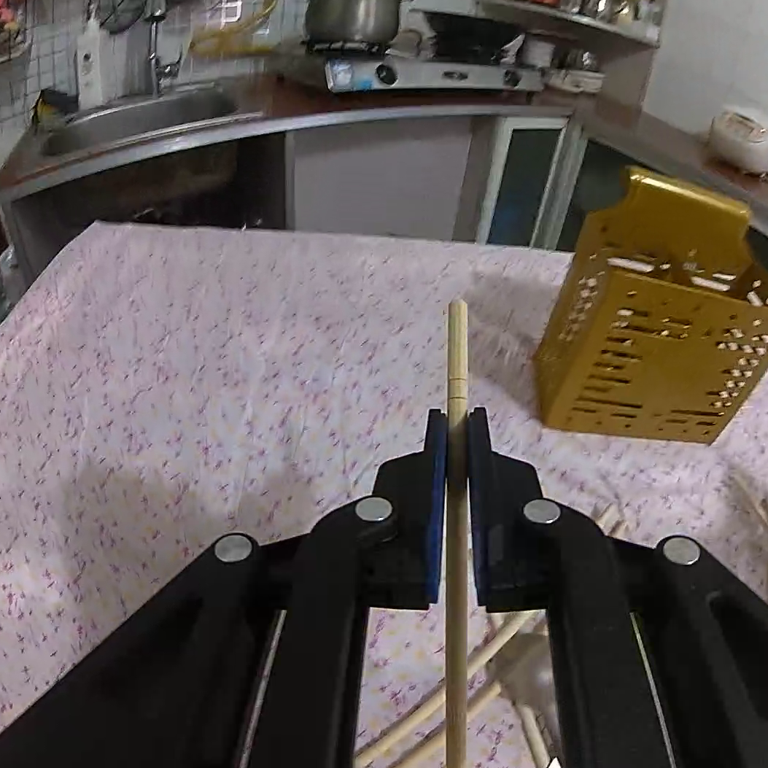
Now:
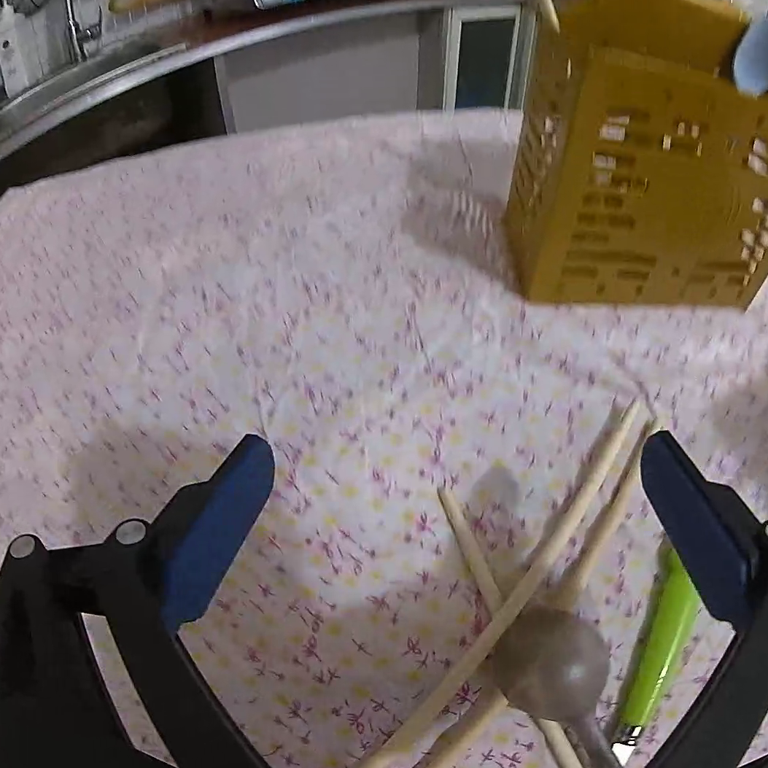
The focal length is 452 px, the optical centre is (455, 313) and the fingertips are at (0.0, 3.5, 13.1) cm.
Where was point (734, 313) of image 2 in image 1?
[700, 446]
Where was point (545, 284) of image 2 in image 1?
[559, 416]
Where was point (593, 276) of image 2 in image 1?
[594, 414]
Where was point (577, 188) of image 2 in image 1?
[590, 357]
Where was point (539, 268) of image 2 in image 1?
[555, 405]
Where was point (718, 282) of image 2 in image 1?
[689, 424]
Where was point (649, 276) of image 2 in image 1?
[636, 417]
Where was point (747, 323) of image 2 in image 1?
[709, 455]
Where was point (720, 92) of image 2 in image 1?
[705, 297]
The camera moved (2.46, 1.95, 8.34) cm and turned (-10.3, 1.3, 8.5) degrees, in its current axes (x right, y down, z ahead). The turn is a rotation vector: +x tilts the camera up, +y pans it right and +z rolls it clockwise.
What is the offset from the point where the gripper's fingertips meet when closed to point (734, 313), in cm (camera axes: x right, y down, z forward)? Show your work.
Same point in image 1: (700, 446)
Lens distortion: too large to triangulate
Depth by eye ≈ 23.7 cm
Right of the camera ≈ 17.0 cm
Down from the camera ≈ 0.0 cm
From the fingertips = (right, down, depth) - fingertips = (17.0, 0.0, 23.7) - (0.0, 3.5, 13.1) = (17.0, -3.5, 10.6) cm
If I closed now, would that point be between the fingertips? no
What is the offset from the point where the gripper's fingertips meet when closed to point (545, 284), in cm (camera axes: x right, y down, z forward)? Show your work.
Same point in image 1: (559, 416)
Lens distortion: too large to triangulate
Depth by eye ≈ 21.8 cm
Right of the camera = (x - centre x) * depth / focal length = (545 - 455) * 21.8 / 452 = 4.3 cm
Down from the camera = (y - centre y) * depth / focal length = (284 - 313) * 21.8 / 452 = -1.4 cm
From the fingertips = (right, down, depth) - fingertips = (4.3, -1.4, 21.8) - (0.0, 3.5, 13.1) = (4.3, -4.9, 8.7) cm
If I closed now, would that point be between the fingertips? no
